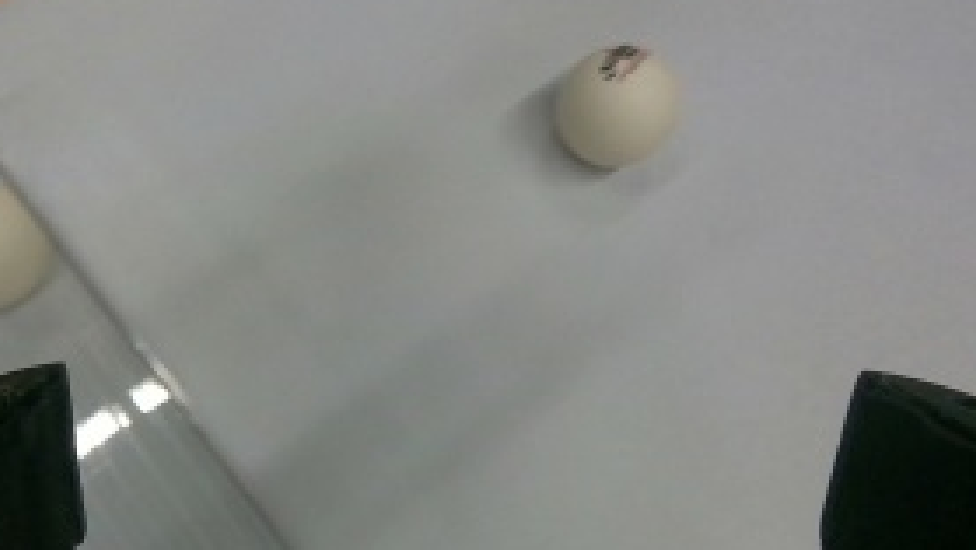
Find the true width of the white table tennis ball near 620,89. About 38 mm, judging by the image.
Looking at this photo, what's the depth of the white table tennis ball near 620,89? It's 242 mm away.
